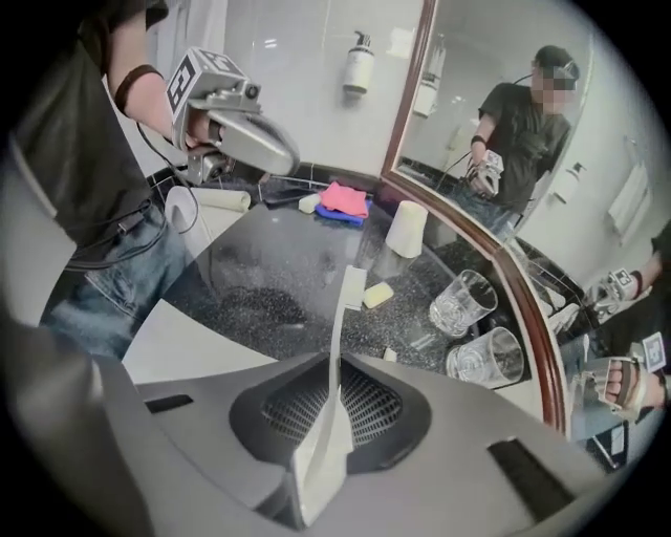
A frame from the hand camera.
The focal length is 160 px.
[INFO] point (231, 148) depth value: 0.109 meters
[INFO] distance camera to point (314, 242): 0.347 meters
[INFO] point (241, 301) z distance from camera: 0.231 meters
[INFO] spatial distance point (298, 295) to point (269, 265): 0.087 meters
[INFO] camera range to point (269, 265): 0.287 meters
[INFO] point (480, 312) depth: 0.176 meters
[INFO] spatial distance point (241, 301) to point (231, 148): 0.213 meters
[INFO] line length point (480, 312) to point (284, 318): 0.290 meters
